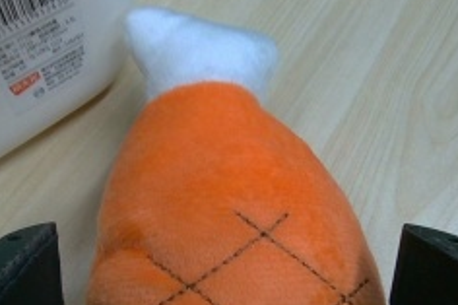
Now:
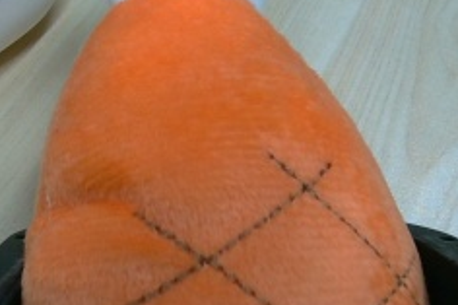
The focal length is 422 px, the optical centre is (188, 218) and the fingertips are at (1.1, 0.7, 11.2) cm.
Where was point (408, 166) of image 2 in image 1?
[396, 215]
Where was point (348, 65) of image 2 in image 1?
[350, 131]
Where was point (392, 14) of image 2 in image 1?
[387, 92]
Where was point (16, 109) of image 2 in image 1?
[85, 153]
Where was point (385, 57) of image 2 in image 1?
[380, 126]
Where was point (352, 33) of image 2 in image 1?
[354, 106]
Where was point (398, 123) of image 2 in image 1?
[389, 180]
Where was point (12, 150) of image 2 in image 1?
[81, 186]
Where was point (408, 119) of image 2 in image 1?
[397, 177]
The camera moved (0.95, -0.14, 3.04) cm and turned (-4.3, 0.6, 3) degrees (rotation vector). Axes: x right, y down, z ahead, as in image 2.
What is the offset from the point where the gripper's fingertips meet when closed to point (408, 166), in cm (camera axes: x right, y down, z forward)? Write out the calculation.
Match in image 1: (396, 215)
Lens distortion: small
With the camera's turn undone = (396, 215) rotated by (4.3, -0.6, -3) degrees = (390, 173)
Shift in x = 390 − 408 = -18 px
Pixels from centre = 390 − 188 = 202 px
Depth = (focal length × move right − pixels from centre × move ahead) ÷ shift = (422 × 0.95 − 202 × 3.04) ÷ (-18) = (400.9 − 614.08) ÷ (-18) = -213.18 ÷ (-18) = 11.8 cm
Right of the camera = (x − centre x) × depth ÷ focal length = (408 − 188) × 11.8 ÷ 422 = 6.2 cm
Down from the camera = (y − centre y) × depth ÷ focal length = (166 − 218) × 11.8 ÷ 422 = -1.5 cm
Offset = (right, down, depth) − fingertips = (6.2, -1.5, 11.8) − (1.1, 0.7, 11.2) = (5.1, -2.2, 0.6) cm
Would the fingertips close on that exact spot? no
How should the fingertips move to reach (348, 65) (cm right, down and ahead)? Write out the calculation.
Match in image 1: (350, 131)
Lens distortion: small
With the camera's turn undone = (350, 131) rotated by (4.3, -0.6, -3) degrees = (342, 89)
Shift in y = 89 − 65 = 24 px
Pixels from centre = 89 − 218 = -129 px
Depth = (focal length × move down − pixels from centre × move ahead) ÷ shift = (422 × (-0.14) − (-129) × 3.04) ÷ 24 = (-59.08 − (-392.16)) ÷ 24 = 333.08 ÷ 24 = 13.9 cm
Right of the camera = (x − centre x) × depth ÷ focal length = (348 − 188) × 13.9 ÷ 422 = 5.3 cm
Down from the camera = (y − centre y) × depth ÷ focal length = (65 − 218) × 13.9 ÷ 422 = -5.0 cm
Offset = (right, down, depth) − fingertips = (5.3, -5.0, 13.9) − (1.1, 0.7, 11.2) = (4.2, -5.7, 2.7) cm
Would the fingertips close on that exact spot? no
